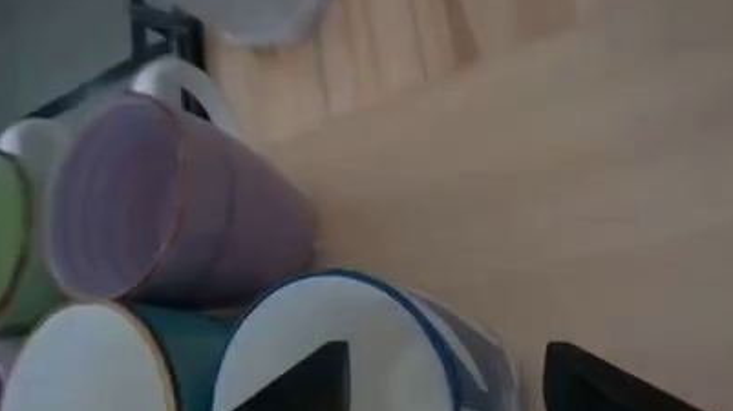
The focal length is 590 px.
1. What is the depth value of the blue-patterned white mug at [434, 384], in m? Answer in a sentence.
The distance between the lens and the blue-patterned white mug at [434, 384] is 0.151 m.
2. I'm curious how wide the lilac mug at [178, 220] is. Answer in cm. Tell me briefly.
For the lilac mug at [178, 220], the width is 9.3 cm.
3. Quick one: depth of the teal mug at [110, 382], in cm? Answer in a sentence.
Along the camera's viewing axis, the teal mug at [110, 382] is 18.9 cm out.
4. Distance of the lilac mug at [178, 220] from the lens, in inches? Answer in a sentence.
In camera coordinates, the lilac mug at [178, 220] has a depth of 8.4 in.
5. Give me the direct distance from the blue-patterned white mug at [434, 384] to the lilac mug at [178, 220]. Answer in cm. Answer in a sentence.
The actual distance between the blue-patterned white mug at [434, 384] and the lilac mug at [178, 220] is close to 11.8 cm.
